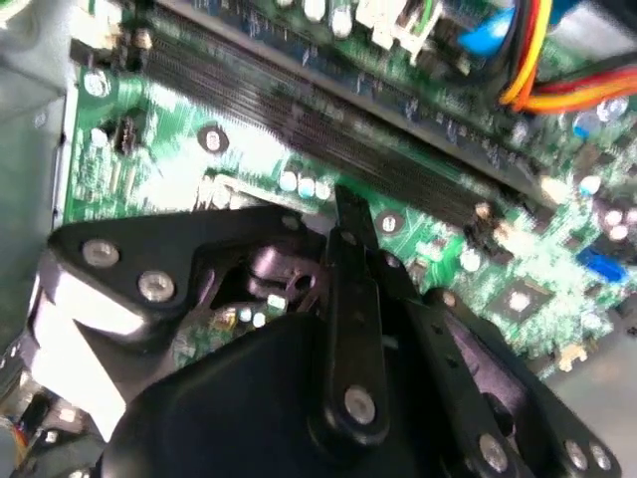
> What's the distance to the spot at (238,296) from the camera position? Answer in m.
The camera is 0.112 meters from the spot at (238,296).
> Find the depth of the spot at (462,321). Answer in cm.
Looks like 11.2 centimeters.
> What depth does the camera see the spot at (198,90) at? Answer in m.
Close to 0.131 meters.
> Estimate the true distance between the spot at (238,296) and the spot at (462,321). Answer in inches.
Close to 2.5 inches.
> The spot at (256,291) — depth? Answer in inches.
Maybe 4.4 inches.
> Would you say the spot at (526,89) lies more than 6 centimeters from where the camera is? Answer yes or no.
yes
